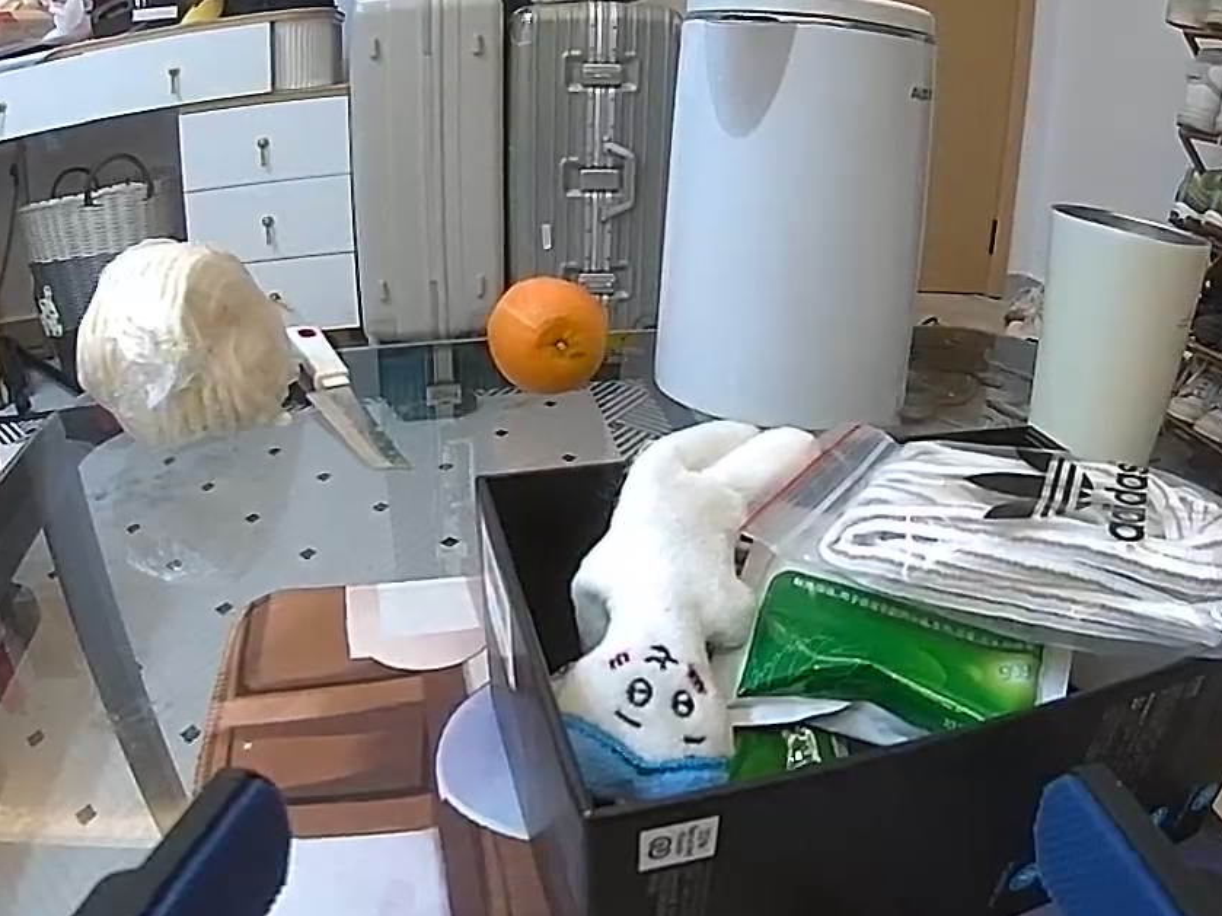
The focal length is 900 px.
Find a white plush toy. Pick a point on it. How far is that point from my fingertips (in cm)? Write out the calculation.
Where the fingertips would meet: pixel (665, 746), depth ≈ 13.1 cm
White plush toy: pixel (672, 596), depth ≈ 19.1 cm
Ahead = object depth - fingertip depth = 19.1 - 13.1 = 6.0 cm
Right of the fingertips ≈ 0.1 cm
Down from the fingertips ≈ -1.7 cm
Distance = sqrt(ahead^2 + right^2 + down^2) = sqrt(6.0^2 + 0.1^2 + (-1.7)^2) = 6.2 cm
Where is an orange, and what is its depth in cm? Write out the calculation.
Pixel: (545, 334)
Opposite edges: (487, 335), (609, 335)
Size in the image = 609 - 487 = 122 px
Physical size ≈ 6.5 cm
Depth = focal length * physical size / size in the image = 900 * 6.5 / 122 = 48.0 cm
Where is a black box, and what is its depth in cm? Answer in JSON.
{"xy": [905, 836], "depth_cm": 15.1}
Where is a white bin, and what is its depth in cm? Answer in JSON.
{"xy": [788, 217], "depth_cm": 41.8}
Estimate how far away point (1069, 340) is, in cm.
40.1
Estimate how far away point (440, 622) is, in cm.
29.3
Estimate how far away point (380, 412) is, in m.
0.454
